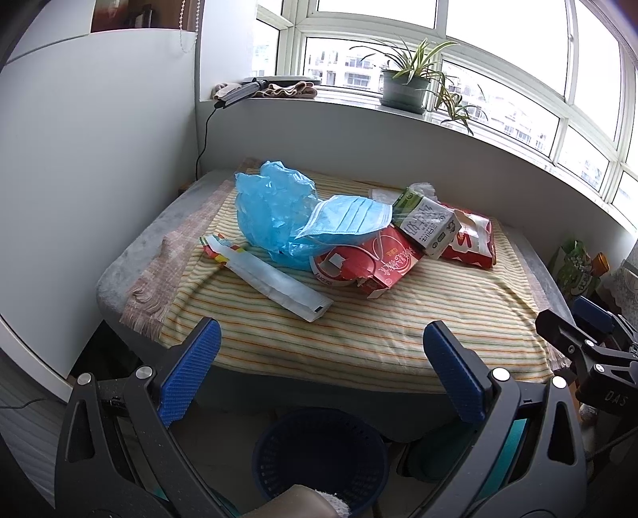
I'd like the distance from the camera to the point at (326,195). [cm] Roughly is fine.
46 cm
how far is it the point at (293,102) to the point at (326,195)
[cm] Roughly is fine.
22 cm
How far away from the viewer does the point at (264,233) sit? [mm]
241 mm
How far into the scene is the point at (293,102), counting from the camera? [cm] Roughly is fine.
45 cm
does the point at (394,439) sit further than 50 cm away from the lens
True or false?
false
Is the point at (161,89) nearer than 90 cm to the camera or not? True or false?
true
